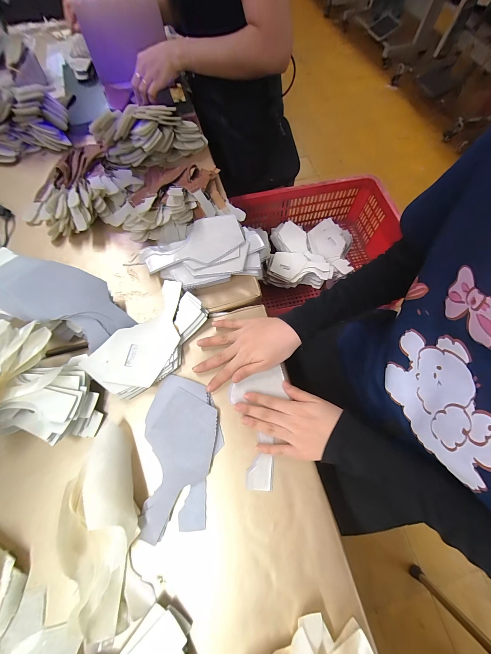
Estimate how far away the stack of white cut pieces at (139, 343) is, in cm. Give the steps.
Edges: (103, 388), (197, 298)
True size ≈ 20.7 cm
Apparent size = √((197 − 103)² + (388 − 298)²) = 130 px
Focal length ≈ 240 px
Distance from the camera = focal length × true size ÷ apparent size = 240 × 20.7 ÷ 130 = 38.2 cm
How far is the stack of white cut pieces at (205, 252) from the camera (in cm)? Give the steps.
Edges: (140, 260), (268, 239)
True size ≈ 23.9 cm
Apparent size = √((268 − 140)² + (260 − 239)²) = 130 px
Distance from the camera = focal length × true size ÷ apparent size = 240 × 23.9 ÷ 130 = 44.1 cm
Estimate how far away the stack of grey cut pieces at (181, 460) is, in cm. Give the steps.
Edges: (166, 377), (156, 543)
True size ≈ 23.1 cm
Apparent size = √((166 − 156)² + (543 − 377)²) = 166 px
Distance from the camera = focal length × true size ÷ apparent size = 240 × 23.1 ÷ 166 = 33.4 cm
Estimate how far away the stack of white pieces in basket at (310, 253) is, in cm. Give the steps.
Edges: (267, 266), (353, 266)
True size ≈ 29.6 cm
Apparent size = 353 − 267 = 86 px
Distance from the camera = focal length × true size ÷ apparent size = 240 × 29.6 ÷ 86 = 82.6 cm
